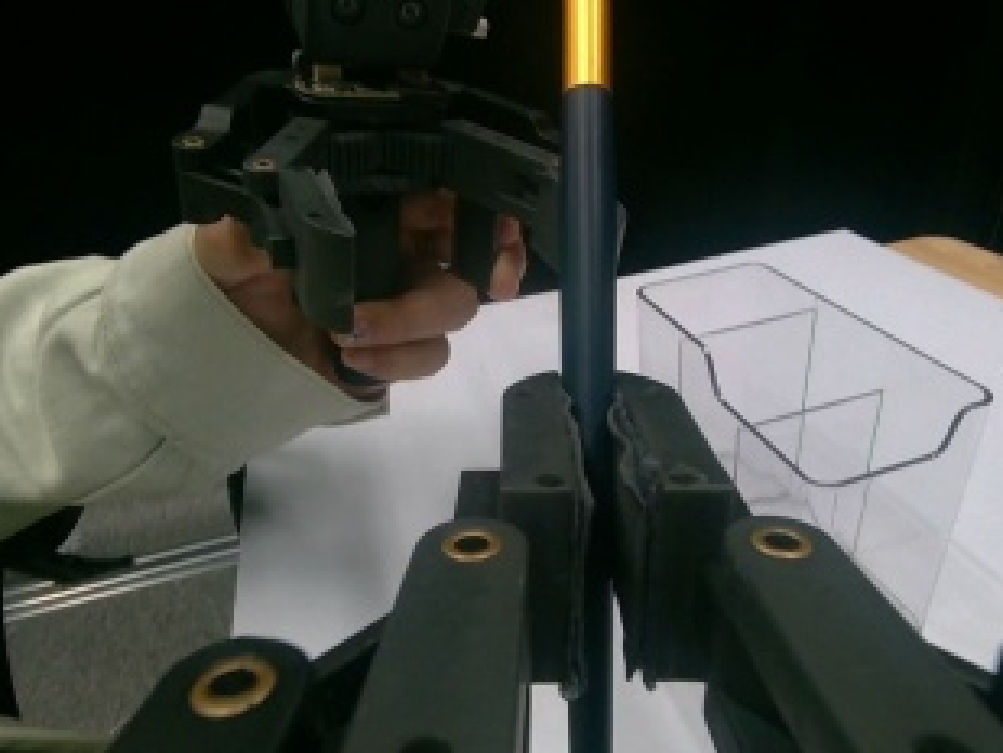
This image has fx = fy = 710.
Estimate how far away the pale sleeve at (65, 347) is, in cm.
30.0
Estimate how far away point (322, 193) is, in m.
0.16
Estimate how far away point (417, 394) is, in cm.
43.7
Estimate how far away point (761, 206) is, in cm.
112.8
